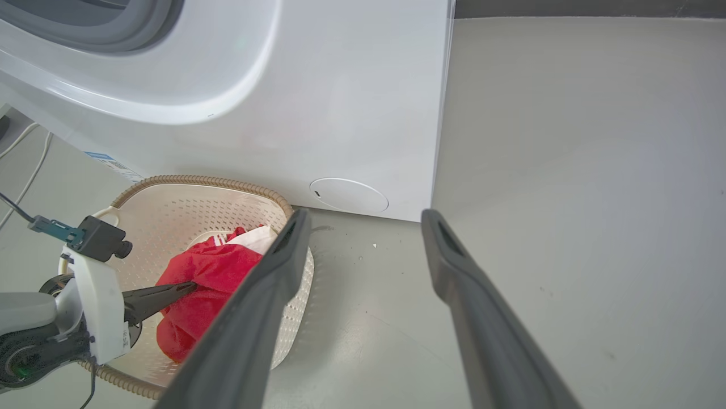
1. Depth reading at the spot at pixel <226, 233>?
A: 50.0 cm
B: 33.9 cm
A
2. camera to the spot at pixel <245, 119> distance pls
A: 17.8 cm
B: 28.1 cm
B
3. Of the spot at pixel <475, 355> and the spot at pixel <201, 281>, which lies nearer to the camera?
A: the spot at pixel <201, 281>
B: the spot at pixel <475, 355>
B
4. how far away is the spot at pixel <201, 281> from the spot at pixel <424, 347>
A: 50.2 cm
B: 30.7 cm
B
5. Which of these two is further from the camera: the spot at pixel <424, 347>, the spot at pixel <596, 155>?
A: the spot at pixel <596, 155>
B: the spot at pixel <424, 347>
A
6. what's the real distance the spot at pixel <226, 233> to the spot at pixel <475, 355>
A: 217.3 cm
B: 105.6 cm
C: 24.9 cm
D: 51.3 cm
D
